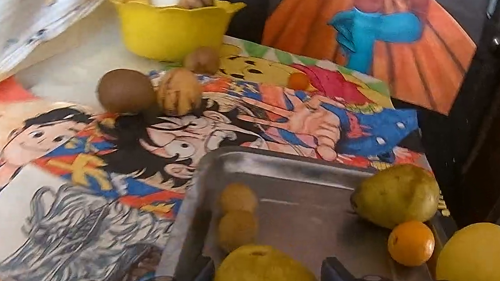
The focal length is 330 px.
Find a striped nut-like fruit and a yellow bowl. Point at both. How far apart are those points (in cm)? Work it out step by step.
Striped nut-like fruit: pixel (179, 90), depth ~ 32.0 cm
Yellow bowl: pixel (172, 31), depth ~ 41.7 cm
Gap across the image ~ 12.8 cm
Depth gap = 41.7 - 32.0 = 9.7 cm
Straight-line distance = sqrt(gap across the image**2 + depth gap**2) = sqrt(12.8**2 + 9.7**2) = 16.1 cm
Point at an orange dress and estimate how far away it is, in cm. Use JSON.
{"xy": [376, 9], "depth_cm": 73.8}
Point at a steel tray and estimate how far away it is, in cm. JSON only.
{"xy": [296, 187], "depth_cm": 27.8}
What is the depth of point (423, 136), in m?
0.942
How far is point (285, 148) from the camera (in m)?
0.331
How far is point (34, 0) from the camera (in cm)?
26.6
